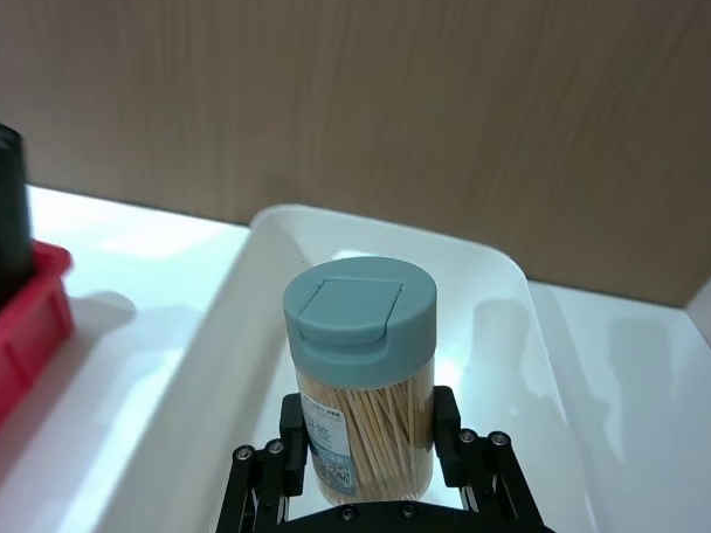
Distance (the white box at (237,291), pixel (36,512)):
6.7 inches
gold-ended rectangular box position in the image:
gold-ended rectangular box not found
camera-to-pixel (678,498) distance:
13.8 inches
